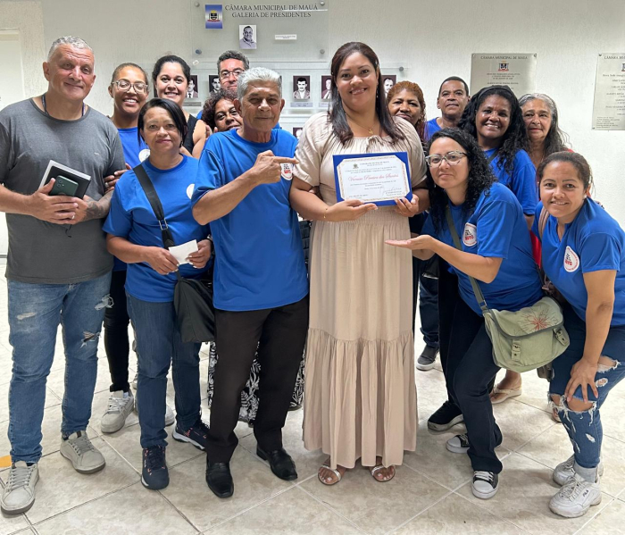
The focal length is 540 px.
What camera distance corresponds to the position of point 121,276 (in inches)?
104

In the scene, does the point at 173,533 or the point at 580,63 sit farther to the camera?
the point at 580,63

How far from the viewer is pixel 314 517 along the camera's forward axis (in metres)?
2.13

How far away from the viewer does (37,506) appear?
2.19 metres

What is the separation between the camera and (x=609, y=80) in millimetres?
5230

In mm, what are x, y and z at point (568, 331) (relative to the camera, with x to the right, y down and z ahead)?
(1016, 255, 2145)

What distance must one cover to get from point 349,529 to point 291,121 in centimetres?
402

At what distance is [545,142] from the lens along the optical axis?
8.99 ft

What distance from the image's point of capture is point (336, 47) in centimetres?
521

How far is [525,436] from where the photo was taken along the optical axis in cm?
273

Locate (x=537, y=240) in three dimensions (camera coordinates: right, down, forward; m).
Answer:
(0.96, -0.11, 2.32)

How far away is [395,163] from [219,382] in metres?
1.11

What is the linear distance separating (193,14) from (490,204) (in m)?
4.17

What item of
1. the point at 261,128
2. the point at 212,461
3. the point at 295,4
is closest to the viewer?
the point at 261,128

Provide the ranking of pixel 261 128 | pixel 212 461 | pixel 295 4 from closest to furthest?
pixel 261 128, pixel 212 461, pixel 295 4

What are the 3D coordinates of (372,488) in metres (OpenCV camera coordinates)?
(0.26, 0.94, 2.31)

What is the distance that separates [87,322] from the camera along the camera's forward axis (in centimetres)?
226

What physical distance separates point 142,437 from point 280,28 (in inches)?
162

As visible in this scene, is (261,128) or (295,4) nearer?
(261,128)

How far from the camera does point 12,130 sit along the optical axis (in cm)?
197

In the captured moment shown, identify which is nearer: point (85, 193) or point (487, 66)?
point (85, 193)

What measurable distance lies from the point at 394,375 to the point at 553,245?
2.65ft

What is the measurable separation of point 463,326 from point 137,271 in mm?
1414
